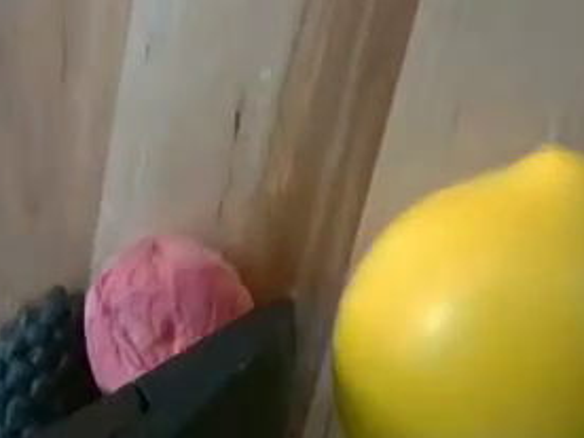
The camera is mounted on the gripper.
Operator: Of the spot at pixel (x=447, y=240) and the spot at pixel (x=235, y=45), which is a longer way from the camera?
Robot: The spot at pixel (x=235, y=45), it's more distant.
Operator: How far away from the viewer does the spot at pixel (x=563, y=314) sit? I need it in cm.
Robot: The spot at pixel (x=563, y=314) sits about 8 cm away.
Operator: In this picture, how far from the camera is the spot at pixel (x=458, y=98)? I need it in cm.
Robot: The camera is 11 cm from the spot at pixel (x=458, y=98).
